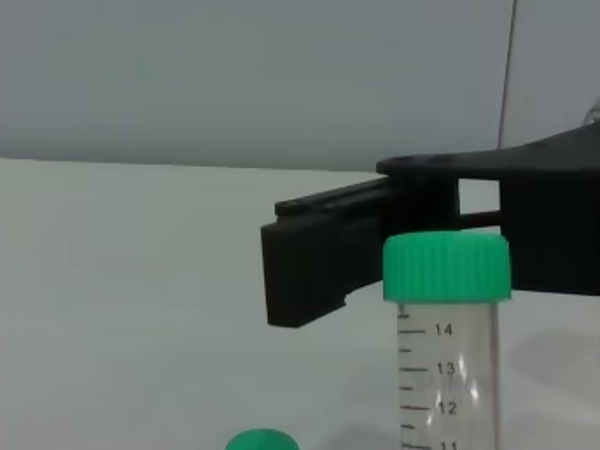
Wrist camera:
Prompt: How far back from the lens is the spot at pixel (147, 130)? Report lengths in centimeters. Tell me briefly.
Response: 77.6 centimetres or so.

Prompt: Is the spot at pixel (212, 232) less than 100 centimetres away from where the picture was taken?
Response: yes

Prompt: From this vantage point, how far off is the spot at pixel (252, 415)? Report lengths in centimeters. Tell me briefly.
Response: It's about 49.8 centimetres away.

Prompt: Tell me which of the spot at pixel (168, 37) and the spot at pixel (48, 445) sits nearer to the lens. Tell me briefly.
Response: The spot at pixel (48, 445), it seems.

